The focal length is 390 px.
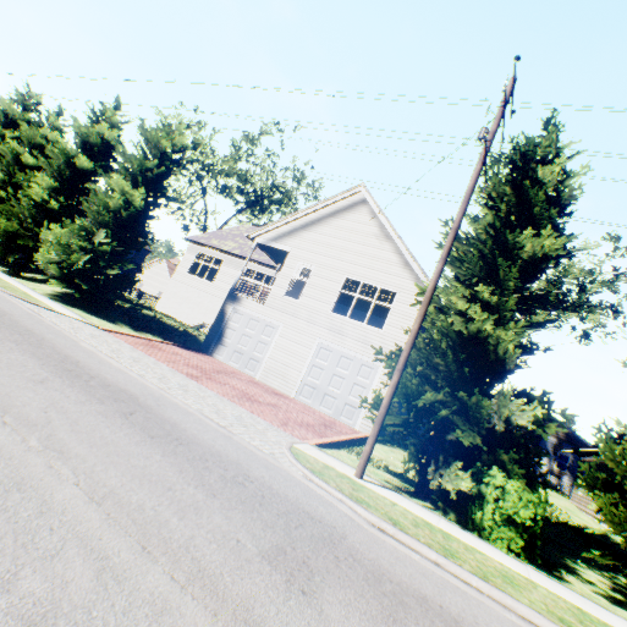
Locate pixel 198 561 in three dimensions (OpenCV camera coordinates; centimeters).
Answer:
(-96, 207, 346)

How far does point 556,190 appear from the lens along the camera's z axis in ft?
37.3

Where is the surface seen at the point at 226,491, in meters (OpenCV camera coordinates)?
(-1.10, 2.27, 5.20)

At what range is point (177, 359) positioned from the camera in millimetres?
16074

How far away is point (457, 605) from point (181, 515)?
3605 mm

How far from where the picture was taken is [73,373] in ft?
24.5

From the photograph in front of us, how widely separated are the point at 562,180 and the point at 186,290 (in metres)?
25.3

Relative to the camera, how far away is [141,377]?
994cm

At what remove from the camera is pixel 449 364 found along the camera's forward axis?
10.7m

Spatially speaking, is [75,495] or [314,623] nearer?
[314,623]

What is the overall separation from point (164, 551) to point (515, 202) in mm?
12239

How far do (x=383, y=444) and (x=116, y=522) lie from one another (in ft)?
48.1

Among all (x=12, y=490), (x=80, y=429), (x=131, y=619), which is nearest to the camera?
(x=131, y=619)

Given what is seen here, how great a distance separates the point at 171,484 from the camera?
4688mm

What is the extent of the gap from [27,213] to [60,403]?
71.9 ft

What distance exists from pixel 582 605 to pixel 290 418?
8.73m

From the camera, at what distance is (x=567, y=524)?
15.0 m

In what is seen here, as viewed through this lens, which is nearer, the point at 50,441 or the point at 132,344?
the point at 50,441

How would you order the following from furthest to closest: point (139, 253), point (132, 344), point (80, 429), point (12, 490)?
point (139, 253) → point (132, 344) → point (80, 429) → point (12, 490)

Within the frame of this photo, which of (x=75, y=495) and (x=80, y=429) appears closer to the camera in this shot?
(x=75, y=495)

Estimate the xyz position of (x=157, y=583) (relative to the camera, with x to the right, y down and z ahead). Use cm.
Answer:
(-112, 193, 297)

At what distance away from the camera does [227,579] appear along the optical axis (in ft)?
11.2

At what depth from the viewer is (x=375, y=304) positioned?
24.0 meters
